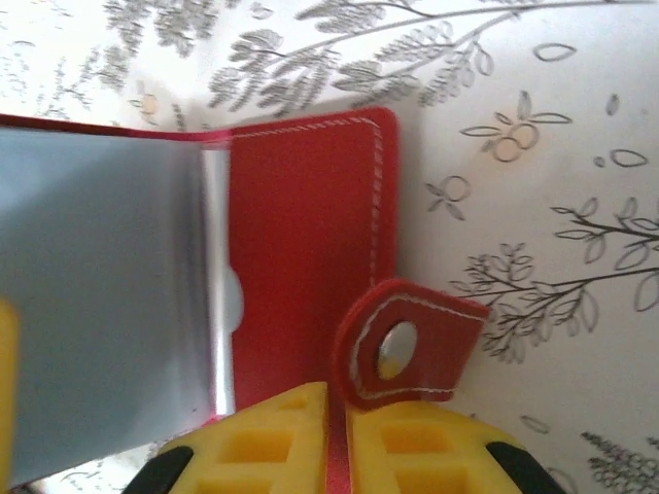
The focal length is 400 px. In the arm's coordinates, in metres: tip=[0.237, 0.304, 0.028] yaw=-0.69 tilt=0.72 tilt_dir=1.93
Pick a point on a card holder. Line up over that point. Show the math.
Card holder: pixel (304, 226)
Going straight down, the gripper lands at: (373, 376)
Error right in the picture ≈ -0.018 m
Error up in the picture ≈ 0.039 m
Picture right, in the arm's axes = (cos(yaw), sin(yaw)) = (cos(-0.69), sin(-0.69)) = (0.771, -0.637)
Picture up, in the arm's axes = (-sin(yaw), cos(yaw)) = (0.637, 0.771)
Move = error right · picture right + error up · picture up = -0.018 · (0.771, -0.637) + 0.039 · (0.637, 0.771) = (0.011, 0.042) m
Goal = tip + move = (0.237, 0.304) + (0.011, 0.042) = (0.248, 0.346) m
Length of the move = √(0.011² + 0.042²) = 0.043 m
Lined up to begin with (within 0.02 m)? 0.043 ≥ 0.02, so no
